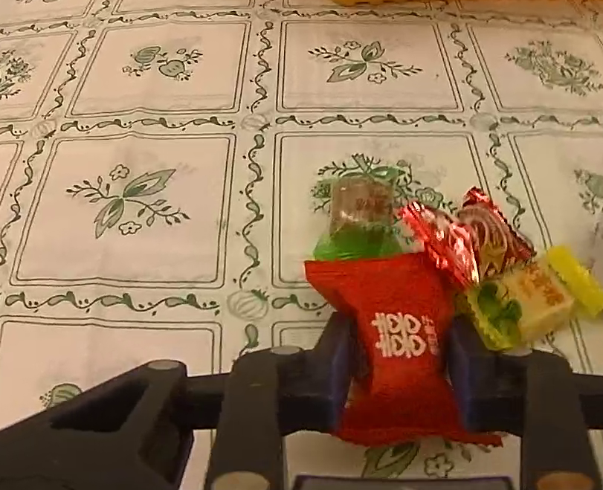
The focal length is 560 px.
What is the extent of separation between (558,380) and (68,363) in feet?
0.495

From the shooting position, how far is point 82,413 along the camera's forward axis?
83 millimetres

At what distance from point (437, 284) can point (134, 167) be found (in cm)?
13.3

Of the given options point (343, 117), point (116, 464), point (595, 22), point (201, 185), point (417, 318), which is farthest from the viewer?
point (595, 22)

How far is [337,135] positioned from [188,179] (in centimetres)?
6.5

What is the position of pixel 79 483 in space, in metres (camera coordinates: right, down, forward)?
(-0.030, 0.031, 0.063)

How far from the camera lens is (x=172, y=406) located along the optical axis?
8.9 cm

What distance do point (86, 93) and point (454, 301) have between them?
195mm

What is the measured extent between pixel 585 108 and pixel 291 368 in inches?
8.52

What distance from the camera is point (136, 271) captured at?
193mm

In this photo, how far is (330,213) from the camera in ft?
0.634

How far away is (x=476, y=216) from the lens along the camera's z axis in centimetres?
18.6

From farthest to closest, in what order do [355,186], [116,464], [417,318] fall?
[355,186] → [417,318] → [116,464]

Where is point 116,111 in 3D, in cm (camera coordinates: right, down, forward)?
(-8.7, -5.8, 24.0)

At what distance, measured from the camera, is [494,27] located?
0.913ft

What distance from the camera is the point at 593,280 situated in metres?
0.171

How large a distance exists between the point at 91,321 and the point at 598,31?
0.310 metres

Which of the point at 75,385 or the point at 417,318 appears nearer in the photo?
the point at 417,318

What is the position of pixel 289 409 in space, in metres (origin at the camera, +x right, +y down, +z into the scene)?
(-0.003, 0.029, 0.096)

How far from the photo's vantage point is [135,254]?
197 mm

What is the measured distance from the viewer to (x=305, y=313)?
0.183m

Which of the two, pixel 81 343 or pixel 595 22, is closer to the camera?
pixel 81 343

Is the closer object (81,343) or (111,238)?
(81,343)
